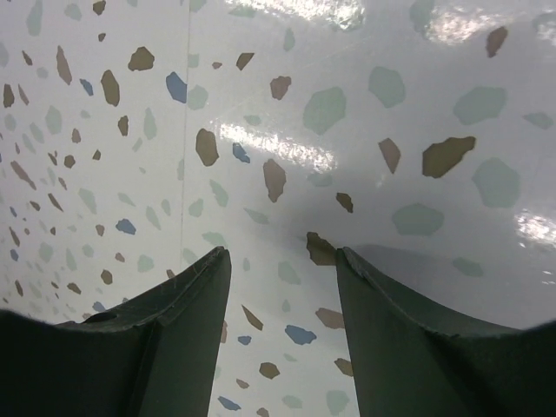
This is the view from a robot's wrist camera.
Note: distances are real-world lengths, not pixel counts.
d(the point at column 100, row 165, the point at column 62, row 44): 7.2 cm
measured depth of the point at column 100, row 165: 21.9 cm
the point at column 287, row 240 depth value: 17.1 cm
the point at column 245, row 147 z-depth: 16.3 cm
